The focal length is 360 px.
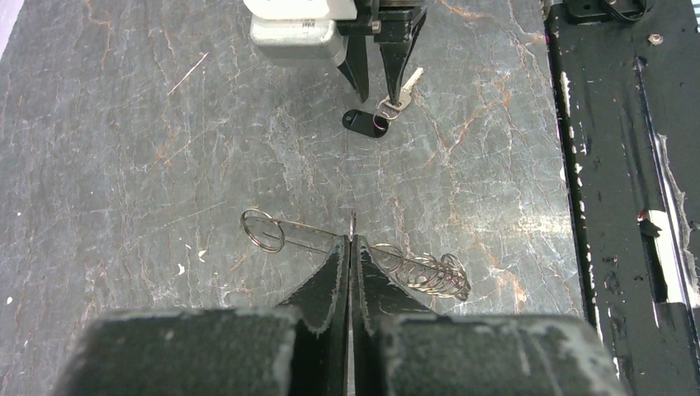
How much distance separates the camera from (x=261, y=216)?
343mm

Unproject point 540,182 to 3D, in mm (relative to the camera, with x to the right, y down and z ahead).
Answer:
(156, -14, 300)

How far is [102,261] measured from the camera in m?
0.365

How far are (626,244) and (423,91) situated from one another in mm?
214

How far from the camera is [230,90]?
39.7 centimetres

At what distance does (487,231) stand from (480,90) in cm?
13.6

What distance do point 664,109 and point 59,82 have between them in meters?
0.665

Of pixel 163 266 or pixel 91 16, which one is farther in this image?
pixel 91 16

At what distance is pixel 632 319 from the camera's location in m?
0.258

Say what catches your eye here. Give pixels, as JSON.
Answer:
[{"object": "keyring", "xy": [421, 271]}]

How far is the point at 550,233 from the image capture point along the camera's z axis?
287mm

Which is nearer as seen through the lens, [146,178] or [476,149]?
[476,149]

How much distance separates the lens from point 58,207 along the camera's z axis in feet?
1.306

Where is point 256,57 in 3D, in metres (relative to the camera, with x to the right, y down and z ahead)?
(-0.113, -0.161, 0.404)

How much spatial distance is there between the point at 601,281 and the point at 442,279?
0.386 ft

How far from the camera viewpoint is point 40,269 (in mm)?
378

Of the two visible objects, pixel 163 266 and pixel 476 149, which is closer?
pixel 476 149

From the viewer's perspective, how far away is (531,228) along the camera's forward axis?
11.44 inches
